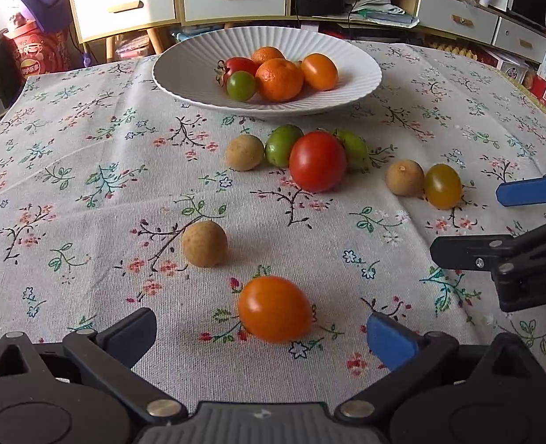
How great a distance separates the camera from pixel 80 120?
0.279 meters

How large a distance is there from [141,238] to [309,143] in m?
0.122

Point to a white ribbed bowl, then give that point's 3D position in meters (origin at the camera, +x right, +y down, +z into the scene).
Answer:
[183, 72], at (-0.084, -0.144, 0.286)

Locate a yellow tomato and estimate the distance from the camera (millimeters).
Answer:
[442,186], 204 millimeters

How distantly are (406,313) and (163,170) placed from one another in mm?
191

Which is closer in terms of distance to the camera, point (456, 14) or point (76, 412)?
point (76, 412)

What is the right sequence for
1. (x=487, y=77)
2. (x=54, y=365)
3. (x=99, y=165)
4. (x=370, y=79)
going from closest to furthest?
(x=54, y=365)
(x=99, y=165)
(x=370, y=79)
(x=487, y=77)

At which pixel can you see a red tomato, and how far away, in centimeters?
(317,161), 20.3 centimeters

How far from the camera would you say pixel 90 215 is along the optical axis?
0.663 feet

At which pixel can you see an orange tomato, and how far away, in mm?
(274, 308), 141 mm

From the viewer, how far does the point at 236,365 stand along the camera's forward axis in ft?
0.475

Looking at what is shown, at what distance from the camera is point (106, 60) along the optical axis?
1.076 metres

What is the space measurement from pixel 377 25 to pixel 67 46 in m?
1.277

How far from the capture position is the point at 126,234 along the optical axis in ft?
0.640

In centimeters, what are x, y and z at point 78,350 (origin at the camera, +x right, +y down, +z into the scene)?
(-5.3, 3.5, 7.3)

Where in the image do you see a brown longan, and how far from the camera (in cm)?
(204, 243), 16.8 cm

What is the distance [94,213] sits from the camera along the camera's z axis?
203mm

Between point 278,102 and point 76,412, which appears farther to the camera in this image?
point 278,102

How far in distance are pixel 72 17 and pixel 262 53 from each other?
116.8 cm

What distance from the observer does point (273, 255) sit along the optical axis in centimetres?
18.9

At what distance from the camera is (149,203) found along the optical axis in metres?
0.211

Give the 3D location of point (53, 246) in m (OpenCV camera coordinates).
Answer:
(-0.148, 0.015, 0.185)
